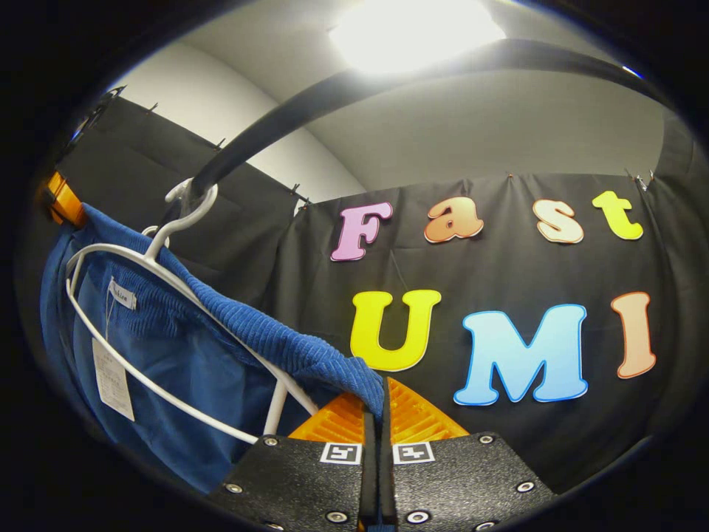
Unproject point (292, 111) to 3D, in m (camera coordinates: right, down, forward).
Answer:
(-0.029, -0.075, 0.079)

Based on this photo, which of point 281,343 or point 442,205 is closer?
point 281,343

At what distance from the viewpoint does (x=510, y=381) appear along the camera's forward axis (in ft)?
1.32

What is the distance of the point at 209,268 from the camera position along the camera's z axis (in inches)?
44.86

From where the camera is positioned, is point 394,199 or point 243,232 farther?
point 243,232

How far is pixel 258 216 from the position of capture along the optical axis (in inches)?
54.57

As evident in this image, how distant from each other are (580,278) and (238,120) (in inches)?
98.46

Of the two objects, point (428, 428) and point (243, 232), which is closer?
point (428, 428)

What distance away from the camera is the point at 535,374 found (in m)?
0.37

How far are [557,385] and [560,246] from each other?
1.574 feet

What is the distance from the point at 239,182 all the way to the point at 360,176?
6.135ft

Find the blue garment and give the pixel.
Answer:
(200,355)

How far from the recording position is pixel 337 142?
2.35m

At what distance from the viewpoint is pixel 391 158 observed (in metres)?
2.37

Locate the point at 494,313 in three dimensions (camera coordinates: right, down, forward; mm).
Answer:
(367, 143, 535)

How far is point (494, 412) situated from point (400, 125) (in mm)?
2443

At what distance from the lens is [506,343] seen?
470 millimetres

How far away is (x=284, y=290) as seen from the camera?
1092 mm
